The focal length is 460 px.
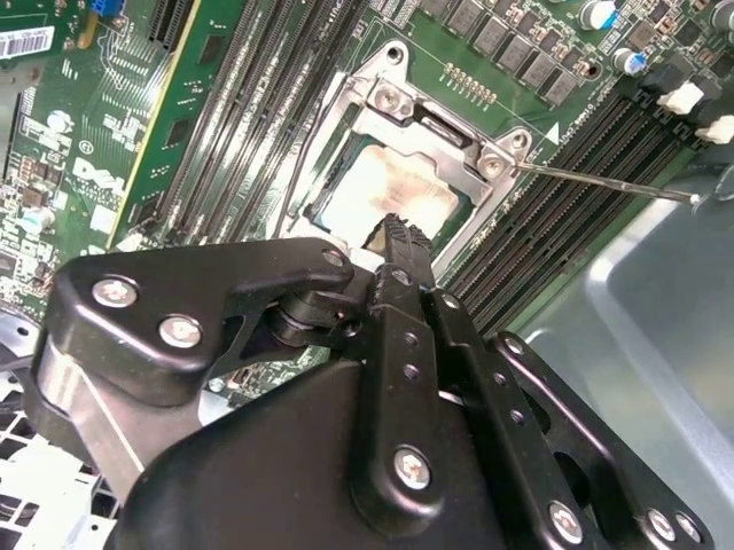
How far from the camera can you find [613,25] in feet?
0.487

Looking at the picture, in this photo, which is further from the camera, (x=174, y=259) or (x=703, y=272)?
(x=703, y=272)

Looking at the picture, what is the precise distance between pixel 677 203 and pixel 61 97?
0.235 m

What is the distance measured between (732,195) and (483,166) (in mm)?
85

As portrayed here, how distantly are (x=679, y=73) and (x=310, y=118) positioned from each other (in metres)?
0.121

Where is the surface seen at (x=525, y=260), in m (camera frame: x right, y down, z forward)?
(0.070, -0.005, 0.196)

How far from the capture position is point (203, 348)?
2.70 inches

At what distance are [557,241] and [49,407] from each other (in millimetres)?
181

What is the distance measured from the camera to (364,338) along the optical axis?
0.319 feet

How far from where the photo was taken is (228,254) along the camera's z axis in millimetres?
93

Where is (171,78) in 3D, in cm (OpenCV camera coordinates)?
(-5.4, -5.5, 12.7)

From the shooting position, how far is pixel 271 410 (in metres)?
0.068

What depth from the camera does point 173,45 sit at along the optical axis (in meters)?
0.144

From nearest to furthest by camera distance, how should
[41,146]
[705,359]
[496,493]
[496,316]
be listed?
[496,493]
[705,359]
[41,146]
[496,316]

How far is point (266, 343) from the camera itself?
0.104 m

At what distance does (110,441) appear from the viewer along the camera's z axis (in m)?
0.063

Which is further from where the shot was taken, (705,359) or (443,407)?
(705,359)

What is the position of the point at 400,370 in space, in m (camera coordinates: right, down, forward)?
(0.006, 0.017, 0.081)

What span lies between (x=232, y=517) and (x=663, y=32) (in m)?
0.185

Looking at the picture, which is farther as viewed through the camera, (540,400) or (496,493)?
(540,400)

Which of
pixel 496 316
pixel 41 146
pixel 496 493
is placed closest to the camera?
pixel 496 493

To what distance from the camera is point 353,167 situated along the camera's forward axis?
168 mm

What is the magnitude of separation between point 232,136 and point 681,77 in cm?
15.1
